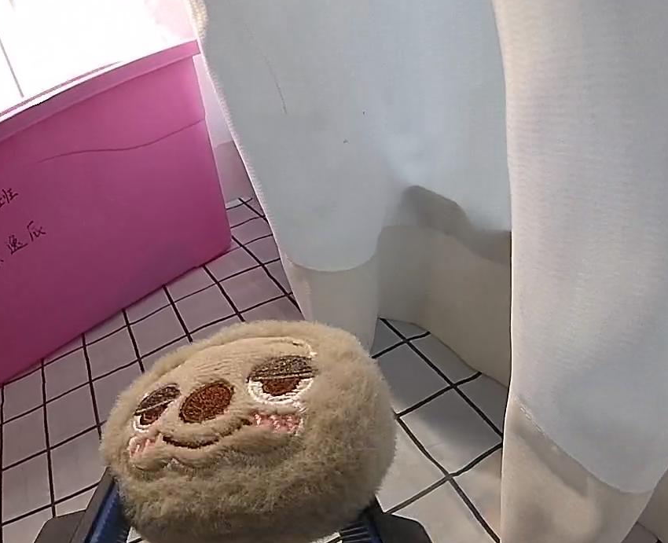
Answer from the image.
Is it more than 70 centimetres from the camera to point column 110, row 207? True or false?
Answer:
false
In terms of distance to the camera, which is greater: point column 347, row 477 or point column 90, row 346?
Answer:
point column 90, row 346
What distance is point column 18, row 187 from the camera at (centimeters)? No need to be exact. Don't use digits.
Answer:
twenty-seven centimetres
Which has the larger distance to the camera, point column 343, row 277 or point column 86, row 215?
Answer:
point column 86, row 215
From where this photo was taken, how far away is point column 105, row 444 (centimeters)? No need to be exact. Don't use digits.
Answer:
ten centimetres
